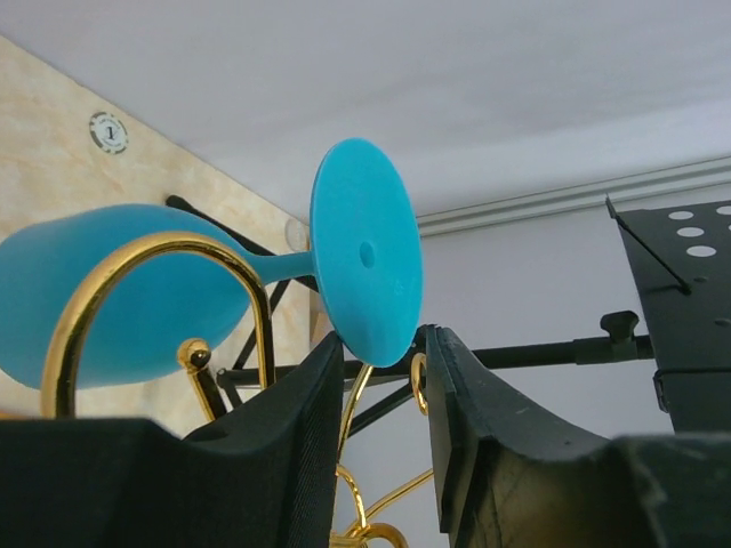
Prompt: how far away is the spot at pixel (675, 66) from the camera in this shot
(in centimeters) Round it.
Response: 46

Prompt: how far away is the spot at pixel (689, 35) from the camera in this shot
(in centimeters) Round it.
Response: 43

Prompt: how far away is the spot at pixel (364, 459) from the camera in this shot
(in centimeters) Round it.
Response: 75

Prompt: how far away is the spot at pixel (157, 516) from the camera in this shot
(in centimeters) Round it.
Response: 4

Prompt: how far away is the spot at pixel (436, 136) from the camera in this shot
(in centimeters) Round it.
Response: 58

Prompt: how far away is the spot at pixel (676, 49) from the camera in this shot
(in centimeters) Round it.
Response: 44

